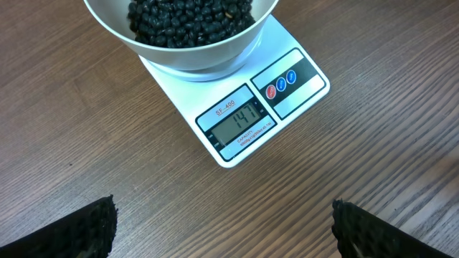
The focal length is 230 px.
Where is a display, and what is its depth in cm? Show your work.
Position in the image: (240, 124)
Edges: (217, 138), (255, 108)
Size in the image = sqrt((255 - 217)^2 + (138 - 108)^2) = 48 px
Actual size: about 5.1 cm
Depth = focal length * actual size / size in the image = 230 * 5.1 / 48 = 24.4 cm
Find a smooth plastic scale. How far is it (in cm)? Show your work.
Position in the image: (188, 92)
Edges: (182, 115), (289, 32)
Size in the image = sqrt((289 - 182)^2 + (115 - 32)^2) = 135 px
Actual size: about 15.1 cm
Depth = focal length * actual size / size in the image = 230 * 15.1 / 135 = 25.7 cm
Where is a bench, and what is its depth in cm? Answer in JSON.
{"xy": [72, 144], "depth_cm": 25.2}
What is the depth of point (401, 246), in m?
0.063
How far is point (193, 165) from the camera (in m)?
0.249
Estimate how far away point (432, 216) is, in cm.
24.2
